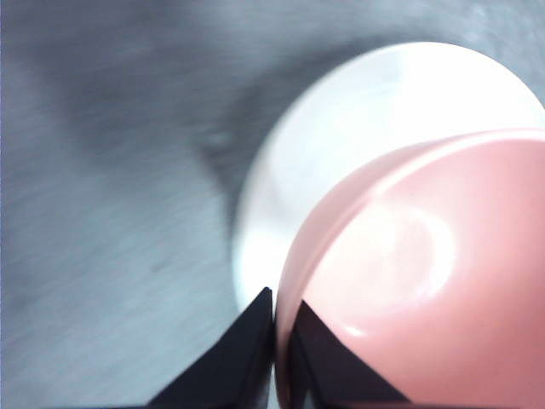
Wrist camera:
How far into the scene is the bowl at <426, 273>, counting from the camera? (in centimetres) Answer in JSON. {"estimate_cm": 15.4}
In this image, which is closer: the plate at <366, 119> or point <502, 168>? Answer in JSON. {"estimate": "point <502, 168>"}
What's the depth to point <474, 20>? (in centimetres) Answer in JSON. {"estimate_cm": 22.9}
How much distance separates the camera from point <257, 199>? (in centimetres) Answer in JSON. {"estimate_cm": 18.6}
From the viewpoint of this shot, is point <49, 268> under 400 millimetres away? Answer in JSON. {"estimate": true}
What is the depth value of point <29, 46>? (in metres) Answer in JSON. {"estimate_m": 0.174}
